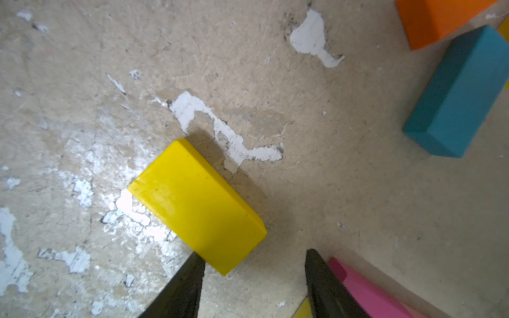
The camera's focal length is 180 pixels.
Prompt: How far should you strafe to line up with the short yellow rectangular block @ column 197, row 206?
A. 1 inch to the right
B. 1 inch to the left
Response: B

Prompt: For alignment with the pink flat block @ column 366, row 289, is a rightward move of the end effector required?
A. Yes
B. No
Response: A

Prompt: what is distance of the short yellow rectangular block @ column 197, row 206 to the camera
A. 3 inches
B. 5 inches
C. 2 inches
D. 8 inches
Response: A

